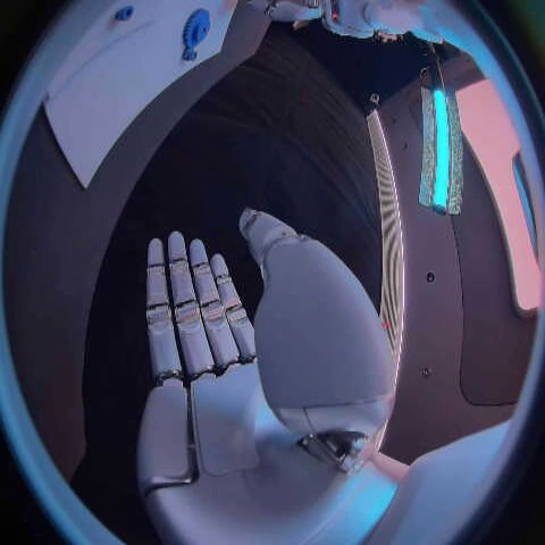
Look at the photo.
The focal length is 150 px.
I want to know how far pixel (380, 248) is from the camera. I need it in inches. 45.6 inches.
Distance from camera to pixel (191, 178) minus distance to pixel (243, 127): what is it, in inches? -4.8 inches.
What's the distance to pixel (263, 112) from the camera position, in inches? 29.1 inches.
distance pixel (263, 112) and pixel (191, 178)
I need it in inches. 22.7 inches.
